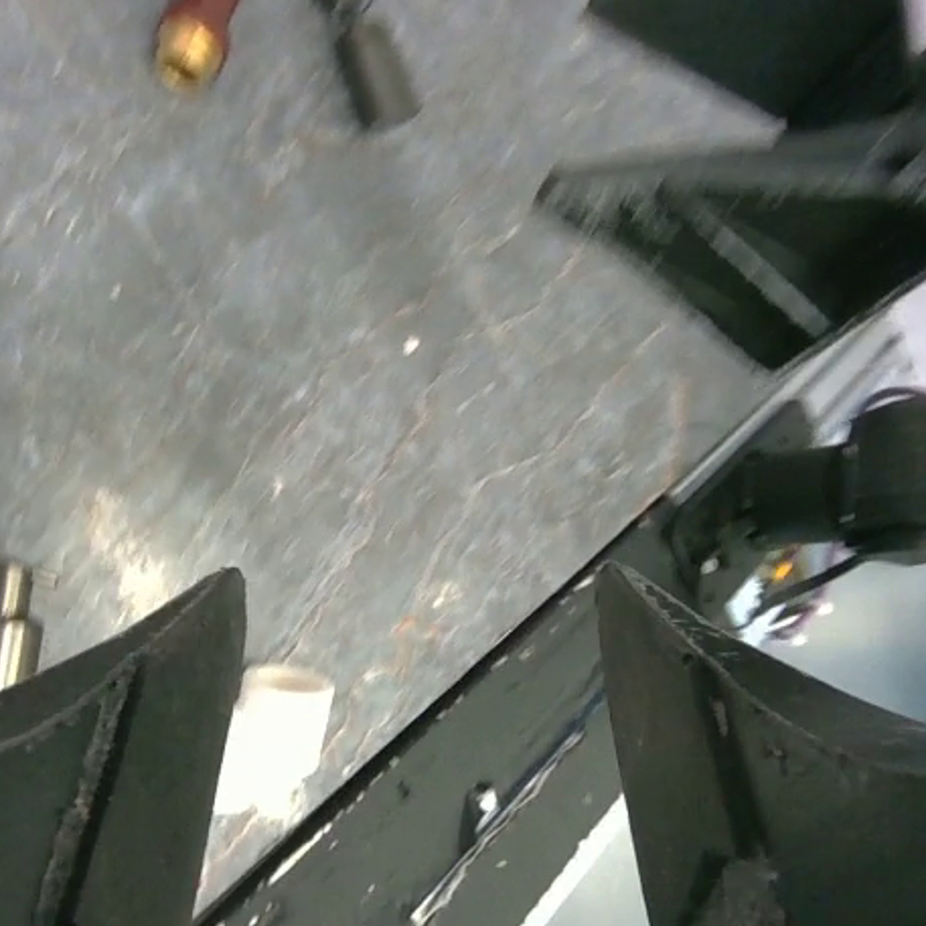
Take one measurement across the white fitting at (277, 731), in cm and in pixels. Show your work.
True size ~ 5.6 cm
Edges: (260, 810), (291, 668)
Size in pixels = sqrt((291 - 260)**2 + (810 - 668)**2) = 145 px
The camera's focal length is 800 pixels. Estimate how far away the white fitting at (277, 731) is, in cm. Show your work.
Distance from the camera = focal length * true size / size in pixels = 800 * 5.6 / 145 = 30.9 cm
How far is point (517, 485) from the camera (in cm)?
41.2
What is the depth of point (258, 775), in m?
0.31
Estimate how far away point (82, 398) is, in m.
0.28
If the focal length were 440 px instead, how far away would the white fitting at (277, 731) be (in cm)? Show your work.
Distance from the camera = focal length * true size / size in pixels = 440 * 5.6 / 145 = 17.0 cm
